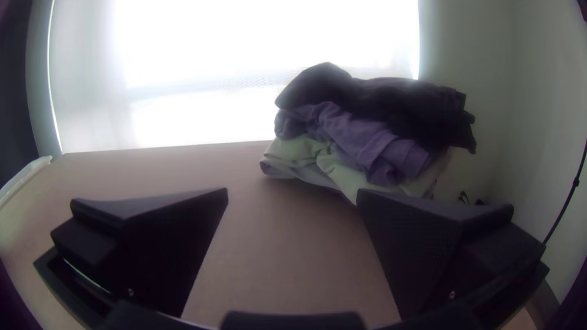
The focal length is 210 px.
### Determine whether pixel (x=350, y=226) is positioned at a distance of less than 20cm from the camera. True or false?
False

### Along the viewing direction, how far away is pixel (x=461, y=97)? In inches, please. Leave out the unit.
9.1

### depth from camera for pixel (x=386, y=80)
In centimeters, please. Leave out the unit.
25.8

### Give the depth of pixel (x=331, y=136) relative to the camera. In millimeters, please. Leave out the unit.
265

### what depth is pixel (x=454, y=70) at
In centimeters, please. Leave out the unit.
70.2

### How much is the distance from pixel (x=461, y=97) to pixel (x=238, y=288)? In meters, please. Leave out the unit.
0.375

